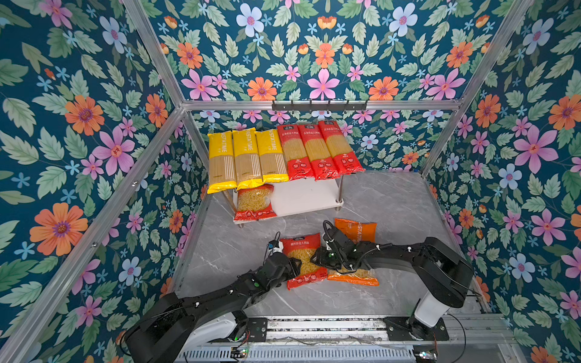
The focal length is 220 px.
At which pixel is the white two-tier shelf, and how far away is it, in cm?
(290, 198), 102.4 cm
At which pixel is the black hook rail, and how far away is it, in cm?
(291, 107), 93.6 cm
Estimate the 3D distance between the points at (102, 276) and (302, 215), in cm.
70.9
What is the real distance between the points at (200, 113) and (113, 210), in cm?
56.6
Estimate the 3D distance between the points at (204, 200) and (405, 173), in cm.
111.2
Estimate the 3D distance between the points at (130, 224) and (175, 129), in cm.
43.9
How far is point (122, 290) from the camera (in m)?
0.689
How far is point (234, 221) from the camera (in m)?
0.953
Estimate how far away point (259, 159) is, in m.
0.770
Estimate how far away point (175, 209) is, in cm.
96.1
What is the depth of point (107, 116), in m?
0.632
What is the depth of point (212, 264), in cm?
90.6
